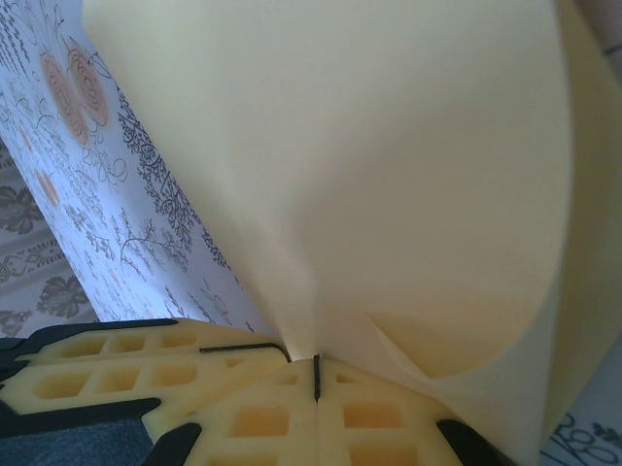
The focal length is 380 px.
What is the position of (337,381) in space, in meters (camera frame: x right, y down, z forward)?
(0.005, 0.030, 0.077)

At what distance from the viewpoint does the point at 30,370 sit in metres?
0.087

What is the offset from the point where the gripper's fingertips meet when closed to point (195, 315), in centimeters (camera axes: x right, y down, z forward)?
(-5.1, -0.1, 6.6)

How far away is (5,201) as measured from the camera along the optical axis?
0.500 meters

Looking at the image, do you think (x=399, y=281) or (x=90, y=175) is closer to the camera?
(x=399, y=281)

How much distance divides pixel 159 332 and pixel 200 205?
39 millimetres

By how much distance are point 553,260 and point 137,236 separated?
0.170m

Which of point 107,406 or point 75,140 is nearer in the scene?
point 107,406

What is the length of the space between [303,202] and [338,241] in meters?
0.010

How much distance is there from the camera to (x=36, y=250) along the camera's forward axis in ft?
1.741

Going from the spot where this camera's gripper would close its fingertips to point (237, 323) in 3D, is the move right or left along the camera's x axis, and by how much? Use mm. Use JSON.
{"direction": "left", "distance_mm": 27}

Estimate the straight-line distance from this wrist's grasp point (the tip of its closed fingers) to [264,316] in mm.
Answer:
23

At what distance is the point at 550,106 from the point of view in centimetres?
3.6

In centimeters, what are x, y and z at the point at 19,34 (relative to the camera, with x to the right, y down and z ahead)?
(-13.2, -8.9, 16.9)

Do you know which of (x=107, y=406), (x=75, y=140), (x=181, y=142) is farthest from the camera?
(x=75, y=140)

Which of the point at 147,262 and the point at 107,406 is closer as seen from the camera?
the point at 107,406

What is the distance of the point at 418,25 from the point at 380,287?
0.040m

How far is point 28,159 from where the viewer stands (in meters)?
0.331

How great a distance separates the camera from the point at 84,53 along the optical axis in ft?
0.402

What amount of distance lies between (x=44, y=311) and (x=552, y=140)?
0.670 m

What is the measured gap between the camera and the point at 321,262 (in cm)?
7.6

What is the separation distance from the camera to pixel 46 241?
537 millimetres

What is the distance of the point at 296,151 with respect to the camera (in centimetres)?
6.7

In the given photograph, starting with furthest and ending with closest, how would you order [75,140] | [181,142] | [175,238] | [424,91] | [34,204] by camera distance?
[34,204]
[75,140]
[175,238]
[181,142]
[424,91]

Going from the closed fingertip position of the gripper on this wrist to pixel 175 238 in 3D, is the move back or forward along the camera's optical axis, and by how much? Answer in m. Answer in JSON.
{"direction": "forward", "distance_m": 0.042}

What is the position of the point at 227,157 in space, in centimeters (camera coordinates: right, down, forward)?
(-1.9, -1.7, 8.4)

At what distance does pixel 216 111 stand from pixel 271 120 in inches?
0.70
